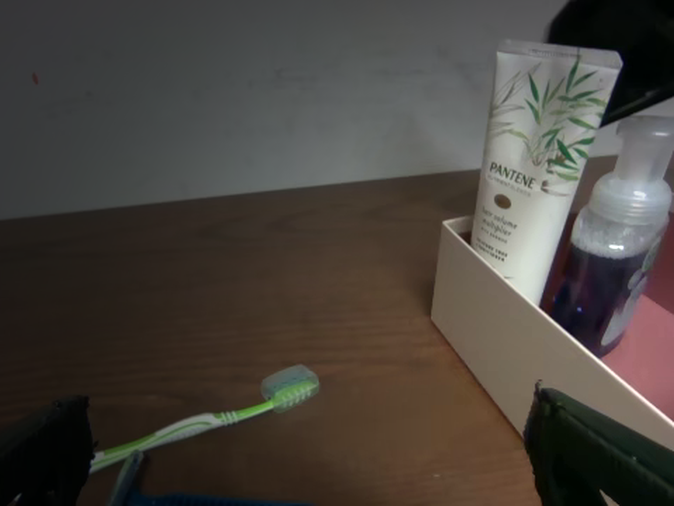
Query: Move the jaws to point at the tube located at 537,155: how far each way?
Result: That's 0.134 m right and 0.010 m up.
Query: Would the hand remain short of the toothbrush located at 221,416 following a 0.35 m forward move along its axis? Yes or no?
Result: no
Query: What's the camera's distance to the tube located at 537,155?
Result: About 0.256 m from the camera.
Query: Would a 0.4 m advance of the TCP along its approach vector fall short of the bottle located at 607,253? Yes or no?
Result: no
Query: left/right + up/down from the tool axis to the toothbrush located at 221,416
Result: Shift it 0.052 m left and 0.155 m down.
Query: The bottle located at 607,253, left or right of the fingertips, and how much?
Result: My estimate is 0.195 m right.
